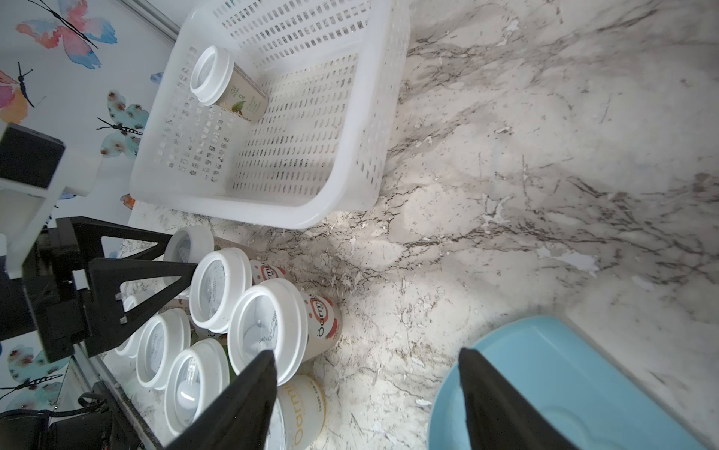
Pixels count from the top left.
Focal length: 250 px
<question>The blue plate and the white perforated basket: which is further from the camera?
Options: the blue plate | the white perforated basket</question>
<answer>the white perforated basket</answer>
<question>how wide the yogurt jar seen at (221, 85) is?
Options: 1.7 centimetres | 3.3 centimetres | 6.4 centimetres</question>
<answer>6.4 centimetres</answer>
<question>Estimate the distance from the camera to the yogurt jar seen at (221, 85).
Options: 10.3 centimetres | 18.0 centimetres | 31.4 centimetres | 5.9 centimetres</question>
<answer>31.4 centimetres</answer>
